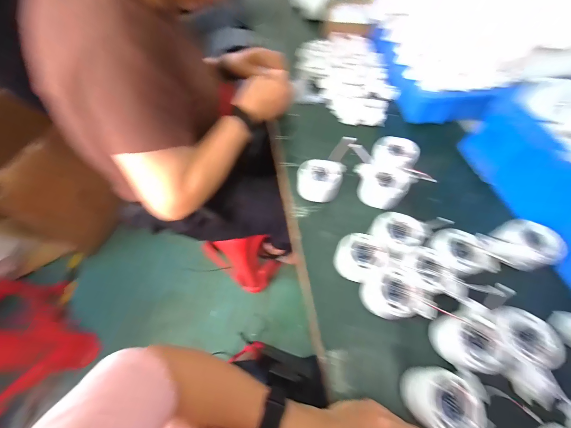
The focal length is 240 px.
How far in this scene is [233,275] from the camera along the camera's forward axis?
1.03 metres

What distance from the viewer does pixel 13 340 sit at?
1.07 metres

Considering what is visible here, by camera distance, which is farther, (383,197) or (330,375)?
(383,197)

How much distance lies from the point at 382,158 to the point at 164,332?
1.01m

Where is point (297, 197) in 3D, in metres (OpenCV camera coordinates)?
(0.021, -0.029, 0.436)

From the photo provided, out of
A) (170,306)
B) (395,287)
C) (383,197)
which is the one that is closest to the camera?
(395,287)

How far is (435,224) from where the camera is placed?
37.0 centimetres

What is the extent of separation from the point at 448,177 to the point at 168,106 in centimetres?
54.6

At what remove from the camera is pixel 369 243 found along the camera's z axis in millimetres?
342

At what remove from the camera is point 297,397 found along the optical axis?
0.30 m

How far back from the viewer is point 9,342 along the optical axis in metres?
1.06

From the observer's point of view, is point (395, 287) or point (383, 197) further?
point (383, 197)

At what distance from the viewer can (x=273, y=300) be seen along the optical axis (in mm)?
1021

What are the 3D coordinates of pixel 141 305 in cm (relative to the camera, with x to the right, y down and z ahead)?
(-57.3, 36.3, 96.0)

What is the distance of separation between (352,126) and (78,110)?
1.561ft

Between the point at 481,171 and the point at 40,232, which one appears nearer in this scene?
the point at 481,171

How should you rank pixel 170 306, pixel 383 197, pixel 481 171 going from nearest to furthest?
pixel 383 197 < pixel 481 171 < pixel 170 306

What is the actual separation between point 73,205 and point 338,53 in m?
1.21

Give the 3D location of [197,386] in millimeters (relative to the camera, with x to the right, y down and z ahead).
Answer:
(-96, 188, 264)

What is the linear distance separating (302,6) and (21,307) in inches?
63.81

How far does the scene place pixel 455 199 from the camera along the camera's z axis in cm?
49.6

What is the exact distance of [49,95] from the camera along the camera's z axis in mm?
342

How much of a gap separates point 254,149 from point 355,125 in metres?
0.23
